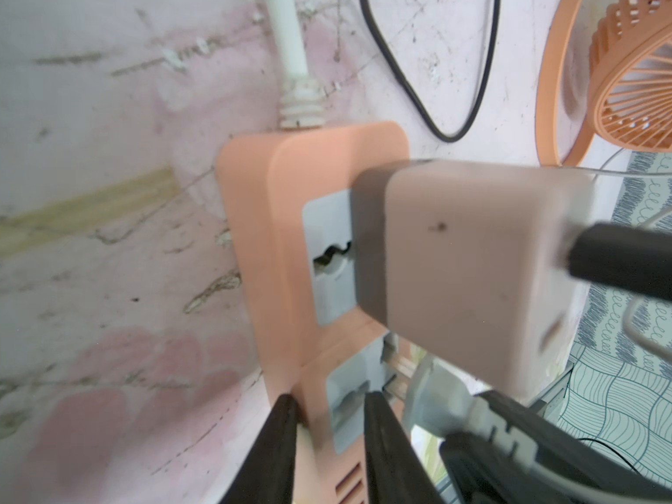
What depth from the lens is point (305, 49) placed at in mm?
92

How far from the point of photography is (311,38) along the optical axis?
92 mm

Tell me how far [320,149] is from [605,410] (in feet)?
2.572

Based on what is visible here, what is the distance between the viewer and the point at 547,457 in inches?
3.38

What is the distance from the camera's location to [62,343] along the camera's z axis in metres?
0.070

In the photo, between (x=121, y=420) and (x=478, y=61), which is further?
(x=478, y=61)

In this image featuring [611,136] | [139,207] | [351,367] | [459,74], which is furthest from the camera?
[611,136]

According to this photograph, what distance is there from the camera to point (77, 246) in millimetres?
68

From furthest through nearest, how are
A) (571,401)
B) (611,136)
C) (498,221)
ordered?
(571,401), (611,136), (498,221)

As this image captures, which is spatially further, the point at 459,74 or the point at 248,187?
the point at 459,74

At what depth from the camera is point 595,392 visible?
586 mm

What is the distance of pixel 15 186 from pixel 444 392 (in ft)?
0.390

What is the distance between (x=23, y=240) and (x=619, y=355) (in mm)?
798

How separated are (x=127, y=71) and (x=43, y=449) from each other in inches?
3.52

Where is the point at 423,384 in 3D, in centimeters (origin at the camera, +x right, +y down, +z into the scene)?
(2.8, 3.9, 9.5)

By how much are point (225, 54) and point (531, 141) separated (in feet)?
0.750

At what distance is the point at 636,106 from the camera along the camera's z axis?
21.4 centimetres

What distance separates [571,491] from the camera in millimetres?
79

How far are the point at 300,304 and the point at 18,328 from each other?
6.3 centimetres

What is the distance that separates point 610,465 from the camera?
82 millimetres

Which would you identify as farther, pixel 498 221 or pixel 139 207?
pixel 139 207

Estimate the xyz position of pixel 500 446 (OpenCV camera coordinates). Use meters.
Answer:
(0.048, 0.053, 0.088)

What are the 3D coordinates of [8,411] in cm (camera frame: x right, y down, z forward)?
(-7.6, 3.5, 6.7)
